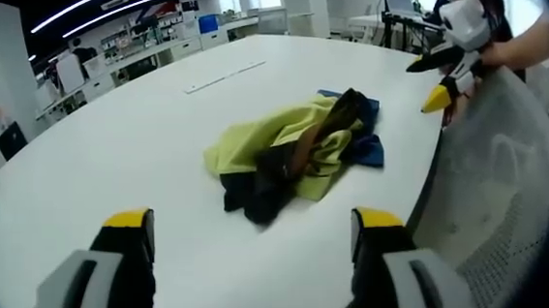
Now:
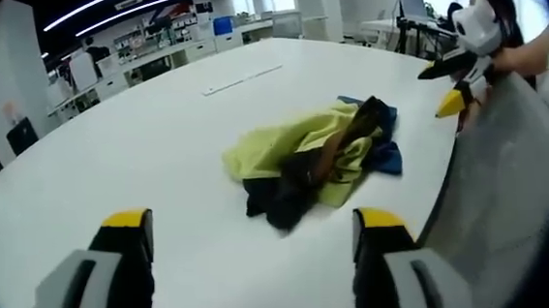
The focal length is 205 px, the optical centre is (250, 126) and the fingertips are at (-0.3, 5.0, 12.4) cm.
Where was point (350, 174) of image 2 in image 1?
[329, 168]
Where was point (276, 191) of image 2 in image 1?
[254, 186]
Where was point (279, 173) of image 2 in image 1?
[255, 168]
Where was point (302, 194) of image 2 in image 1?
[279, 188]
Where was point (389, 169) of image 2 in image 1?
[370, 161]
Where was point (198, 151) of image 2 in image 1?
[181, 149]
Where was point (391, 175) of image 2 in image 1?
[373, 168]
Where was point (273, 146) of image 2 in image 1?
[248, 141]
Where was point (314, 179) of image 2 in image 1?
[291, 173]
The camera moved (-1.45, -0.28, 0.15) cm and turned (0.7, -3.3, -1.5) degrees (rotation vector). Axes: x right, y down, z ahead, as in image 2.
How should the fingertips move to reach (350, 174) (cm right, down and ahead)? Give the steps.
In image 1: (329, 168)
Lens distortion: too large to triangulate
Depth by eye ≈ 21.6 cm
Right of the camera ≈ 11.9 cm
Down from the camera ≈ 5.7 cm
Offset = (right, down, depth) - fingertips = (11.9, 5.7, 21.6) - (-0.3, 5.0, 12.4) = (12.2, 0.7, 9.2) cm
Between the fingers? no
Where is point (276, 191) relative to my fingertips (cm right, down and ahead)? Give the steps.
In image 1: (254, 186)
Lens distortion: too large to triangulate
Depth by eye ≈ 21.1 cm
Right of the camera ≈ 2.8 cm
Down from the camera ≈ 7.0 cm
Offset = (right, down, depth) - fingertips = (2.8, 7.0, 21.1) - (-0.3, 5.0, 12.4) = (3.1, 2.0, 8.7) cm
Between the fingers? no
